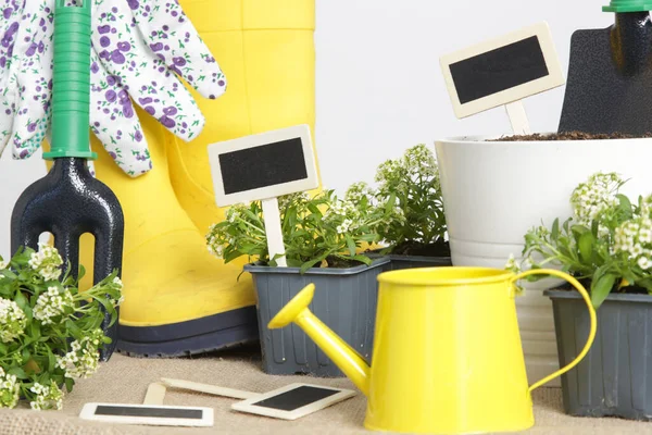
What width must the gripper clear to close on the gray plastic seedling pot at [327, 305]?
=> My estimate is 8.8 cm.
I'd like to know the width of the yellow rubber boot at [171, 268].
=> Looks like 10.2 cm.
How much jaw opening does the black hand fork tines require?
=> Around 7.2 cm, I'd say.
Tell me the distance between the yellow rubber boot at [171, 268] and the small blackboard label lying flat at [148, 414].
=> About 21.5 cm apart.
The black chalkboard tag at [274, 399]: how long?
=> It measures roughly 10.8 cm.
